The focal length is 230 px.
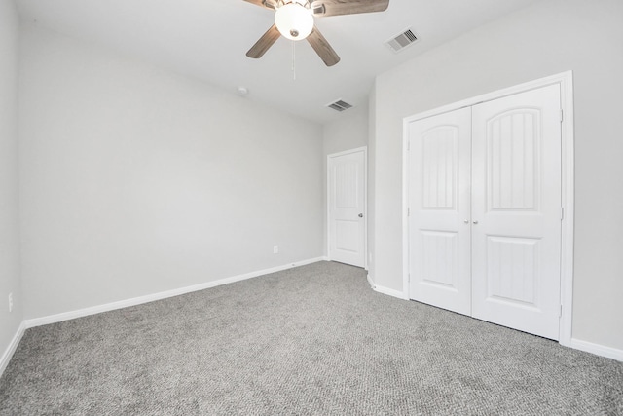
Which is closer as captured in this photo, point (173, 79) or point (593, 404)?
point (593, 404)

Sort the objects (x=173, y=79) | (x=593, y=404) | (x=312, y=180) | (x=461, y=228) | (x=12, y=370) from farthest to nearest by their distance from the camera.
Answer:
(x=312, y=180), (x=173, y=79), (x=461, y=228), (x=12, y=370), (x=593, y=404)

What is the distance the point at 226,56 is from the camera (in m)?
2.55

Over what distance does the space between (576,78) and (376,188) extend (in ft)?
5.98

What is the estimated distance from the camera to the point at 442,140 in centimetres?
239

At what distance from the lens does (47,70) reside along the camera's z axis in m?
2.12

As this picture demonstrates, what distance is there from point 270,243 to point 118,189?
2072 mm

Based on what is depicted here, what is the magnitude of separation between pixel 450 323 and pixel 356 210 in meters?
2.29

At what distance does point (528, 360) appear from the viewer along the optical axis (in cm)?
159

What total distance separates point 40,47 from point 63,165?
1058mm

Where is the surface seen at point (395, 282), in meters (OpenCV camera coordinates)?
(1.00, 0.88, 2.75)

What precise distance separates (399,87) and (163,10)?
241 centimetres

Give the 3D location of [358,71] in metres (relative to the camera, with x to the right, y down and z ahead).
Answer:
(0.57, -1.66, 2.82)

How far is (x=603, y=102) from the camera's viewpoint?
1627 millimetres

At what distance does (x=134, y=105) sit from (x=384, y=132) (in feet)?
9.42

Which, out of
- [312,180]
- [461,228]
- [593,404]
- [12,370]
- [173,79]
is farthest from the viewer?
[312,180]

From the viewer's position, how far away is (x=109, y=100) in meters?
2.41

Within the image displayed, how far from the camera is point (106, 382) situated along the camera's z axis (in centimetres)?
140

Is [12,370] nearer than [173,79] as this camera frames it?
Yes

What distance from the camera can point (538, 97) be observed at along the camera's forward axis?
1.87 metres

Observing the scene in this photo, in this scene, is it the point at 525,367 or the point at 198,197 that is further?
the point at 198,197

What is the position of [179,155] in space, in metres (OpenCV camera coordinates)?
(-1.64, -0.65, 2.88)

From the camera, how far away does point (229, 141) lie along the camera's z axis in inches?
131
